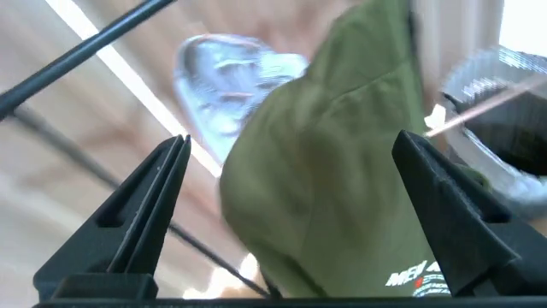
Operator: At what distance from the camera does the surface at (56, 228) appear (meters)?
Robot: around 0.751 m
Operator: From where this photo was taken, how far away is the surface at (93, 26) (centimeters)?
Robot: around 53.8 cm
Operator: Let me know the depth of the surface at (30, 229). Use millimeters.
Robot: around 721 mm
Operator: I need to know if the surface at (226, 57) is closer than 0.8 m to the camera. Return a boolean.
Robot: true
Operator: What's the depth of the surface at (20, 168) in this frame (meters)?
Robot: around 0.620 m
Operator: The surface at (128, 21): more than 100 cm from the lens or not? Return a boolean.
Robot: false
